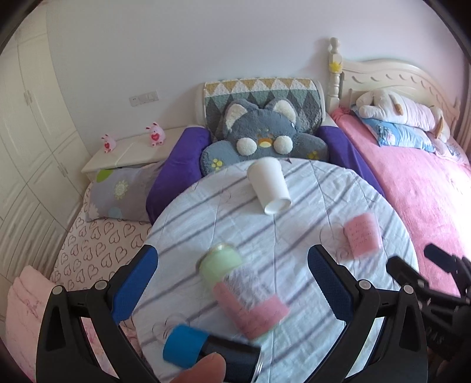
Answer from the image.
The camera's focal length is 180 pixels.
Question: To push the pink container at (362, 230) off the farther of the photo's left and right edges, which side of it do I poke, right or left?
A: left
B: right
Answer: B

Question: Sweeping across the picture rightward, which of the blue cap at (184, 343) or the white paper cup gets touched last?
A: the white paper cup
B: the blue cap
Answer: A

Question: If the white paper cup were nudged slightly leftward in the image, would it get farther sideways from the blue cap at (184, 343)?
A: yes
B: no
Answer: B

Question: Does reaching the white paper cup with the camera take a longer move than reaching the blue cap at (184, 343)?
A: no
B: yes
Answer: B

